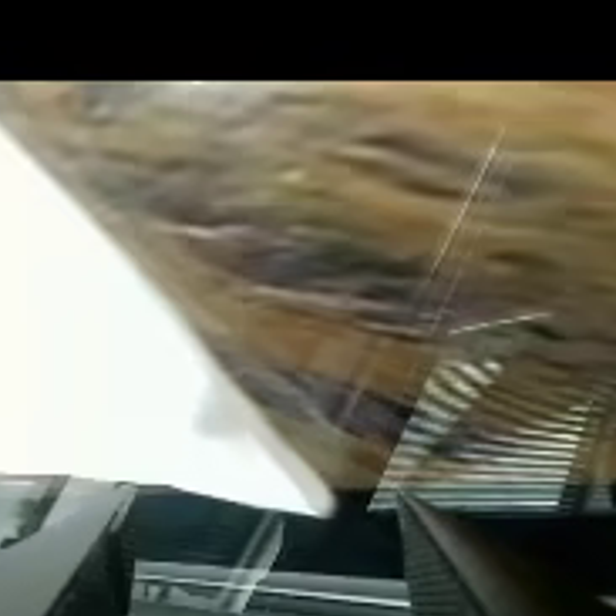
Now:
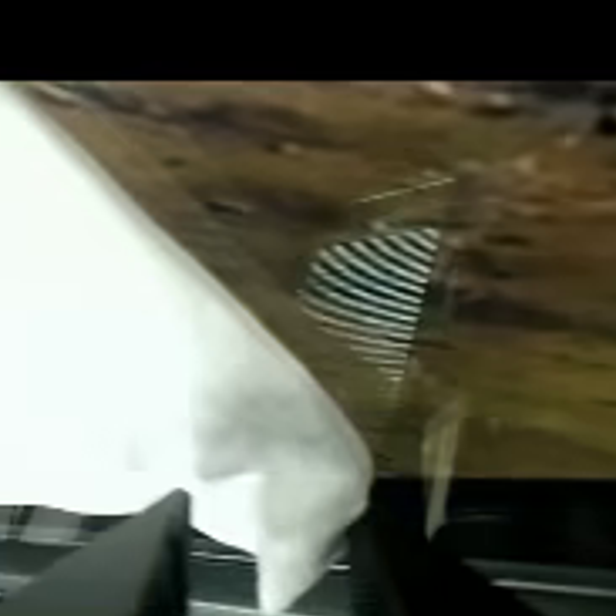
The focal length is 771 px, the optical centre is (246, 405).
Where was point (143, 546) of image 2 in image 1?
on the gripper
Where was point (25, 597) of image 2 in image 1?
on the gripper
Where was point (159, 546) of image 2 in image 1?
on the gripper
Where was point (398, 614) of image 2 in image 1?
on the gripper
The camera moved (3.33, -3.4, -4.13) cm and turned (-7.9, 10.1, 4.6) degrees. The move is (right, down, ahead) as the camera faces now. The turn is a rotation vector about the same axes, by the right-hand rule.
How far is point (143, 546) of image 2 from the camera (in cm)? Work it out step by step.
Match in image 1: it moves with the camera, so can't triangulate
Depth by eye ≈ 13.0 cm
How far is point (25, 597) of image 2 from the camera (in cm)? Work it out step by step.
Match in image 1: it moves with the camera, so can't triangulate
Depth by eye ≈ 10.8 cm
